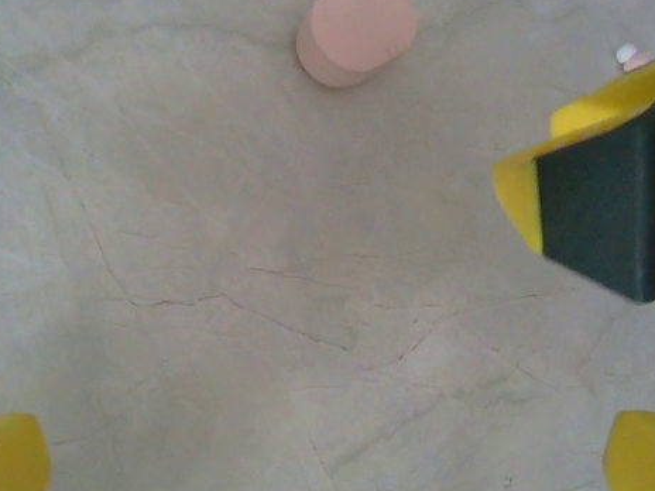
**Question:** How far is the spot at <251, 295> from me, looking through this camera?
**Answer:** About 23.0 cm.

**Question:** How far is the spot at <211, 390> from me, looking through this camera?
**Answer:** About 21.6 cm.

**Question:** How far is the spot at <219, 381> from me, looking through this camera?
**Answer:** About 21.8 cm.

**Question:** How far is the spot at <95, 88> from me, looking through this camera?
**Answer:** About 21.7 cm.

